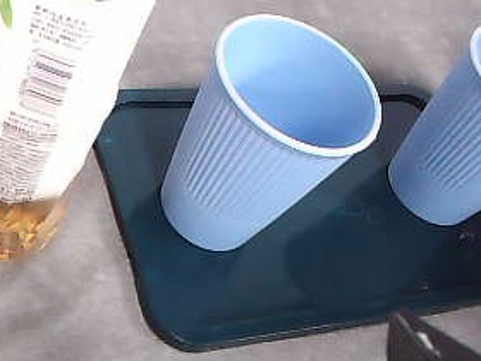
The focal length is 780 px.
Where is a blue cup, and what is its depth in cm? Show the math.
Location: (284, 109)
Opposite edges: (233, 248), (319, 31)
Size in the image = √((319 - 233)² + (248 - 31)²) = 233 px
True size ≈ 11.9 cm
Depth = focal length × true size / size in the image = 780 × 11.9 / 233 = 39.8 cm
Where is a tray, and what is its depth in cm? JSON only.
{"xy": [349, 258], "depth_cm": 44.2}
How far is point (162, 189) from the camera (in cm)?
42.6
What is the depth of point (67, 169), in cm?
32.7
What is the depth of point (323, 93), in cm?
39.1
